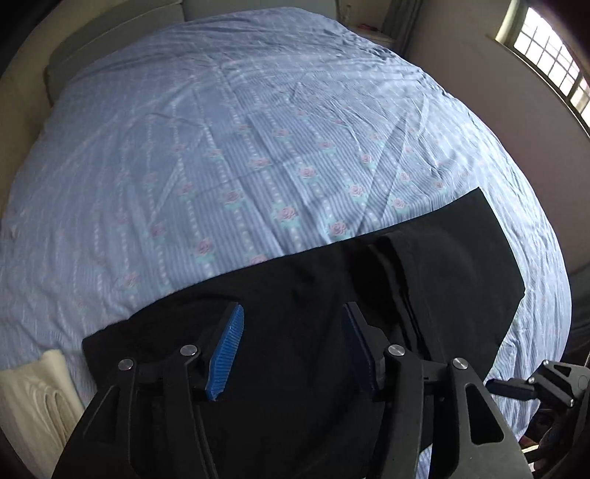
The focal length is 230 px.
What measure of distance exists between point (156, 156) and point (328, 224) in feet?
0.927

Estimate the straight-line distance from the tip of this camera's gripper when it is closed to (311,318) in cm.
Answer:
9.3

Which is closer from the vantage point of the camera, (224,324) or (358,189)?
(224,324)

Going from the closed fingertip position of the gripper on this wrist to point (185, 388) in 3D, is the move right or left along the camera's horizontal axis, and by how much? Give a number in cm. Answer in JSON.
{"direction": "left", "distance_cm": 3.2}

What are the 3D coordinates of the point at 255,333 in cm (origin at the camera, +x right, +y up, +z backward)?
(-3.5, -8.0, -20.4)

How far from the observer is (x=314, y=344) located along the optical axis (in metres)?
0.206

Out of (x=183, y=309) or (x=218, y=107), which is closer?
(x=183, y=309)

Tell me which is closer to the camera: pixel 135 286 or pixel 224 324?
pixel 224 324

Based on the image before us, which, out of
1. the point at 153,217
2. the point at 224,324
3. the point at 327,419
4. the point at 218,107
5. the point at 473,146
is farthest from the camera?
the point at 473,146

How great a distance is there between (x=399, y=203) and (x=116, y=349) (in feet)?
1.289

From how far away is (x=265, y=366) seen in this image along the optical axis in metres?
0.193

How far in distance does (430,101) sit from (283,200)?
1.848 feet

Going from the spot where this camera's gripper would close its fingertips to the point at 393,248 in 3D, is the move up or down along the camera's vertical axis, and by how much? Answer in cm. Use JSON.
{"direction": "up", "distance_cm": 3.6}

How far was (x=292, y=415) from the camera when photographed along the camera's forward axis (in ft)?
0.573

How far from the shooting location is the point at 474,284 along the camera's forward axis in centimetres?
24.6

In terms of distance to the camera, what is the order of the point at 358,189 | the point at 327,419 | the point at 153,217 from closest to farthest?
the point at 327,419 → the point at 153,217 → the point at 358,189

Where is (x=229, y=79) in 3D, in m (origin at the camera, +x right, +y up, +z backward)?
(-0.138, 0.381, -0.386)

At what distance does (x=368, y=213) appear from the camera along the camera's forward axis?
273 millimetres

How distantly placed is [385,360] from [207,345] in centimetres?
6.7

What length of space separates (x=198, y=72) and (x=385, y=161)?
0.505 metres

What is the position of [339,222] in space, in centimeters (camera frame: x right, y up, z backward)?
(5.7, 3.2, -26.4)

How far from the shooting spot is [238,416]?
170 millimetres

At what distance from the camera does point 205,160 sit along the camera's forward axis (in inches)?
11.25

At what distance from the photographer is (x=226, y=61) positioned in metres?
0.437

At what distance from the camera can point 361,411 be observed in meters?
0.176

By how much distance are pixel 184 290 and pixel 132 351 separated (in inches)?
3.61

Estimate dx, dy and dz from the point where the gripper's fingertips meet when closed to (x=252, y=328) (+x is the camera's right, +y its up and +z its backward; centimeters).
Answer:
(-3.8, -4.0, -7.4)
